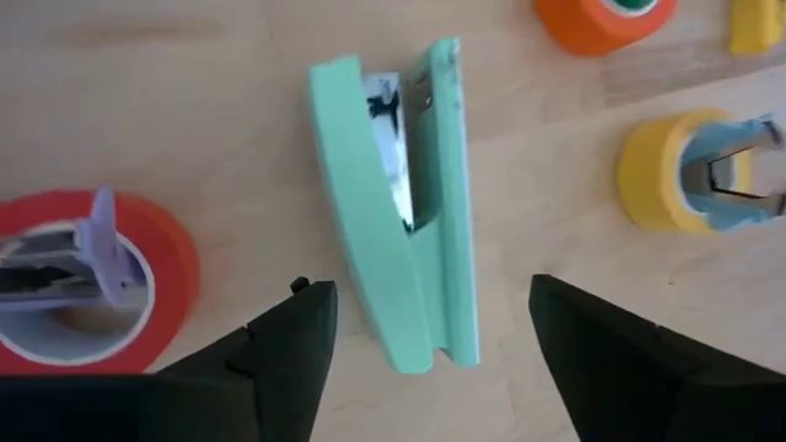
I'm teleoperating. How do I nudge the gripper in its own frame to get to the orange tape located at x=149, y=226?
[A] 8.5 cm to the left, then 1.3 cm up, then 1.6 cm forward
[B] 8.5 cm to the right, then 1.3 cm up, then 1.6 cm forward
[A]
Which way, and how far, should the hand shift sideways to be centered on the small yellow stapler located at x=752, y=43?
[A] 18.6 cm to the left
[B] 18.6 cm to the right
[B]
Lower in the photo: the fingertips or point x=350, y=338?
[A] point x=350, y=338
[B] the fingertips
[A]
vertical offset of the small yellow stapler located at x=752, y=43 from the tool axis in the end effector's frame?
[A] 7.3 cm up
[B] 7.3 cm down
[A]
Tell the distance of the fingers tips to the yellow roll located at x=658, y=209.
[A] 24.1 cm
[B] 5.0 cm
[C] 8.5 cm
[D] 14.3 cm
[D]
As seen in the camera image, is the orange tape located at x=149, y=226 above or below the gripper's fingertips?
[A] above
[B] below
[A]
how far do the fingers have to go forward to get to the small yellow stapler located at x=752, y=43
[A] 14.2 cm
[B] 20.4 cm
[A]
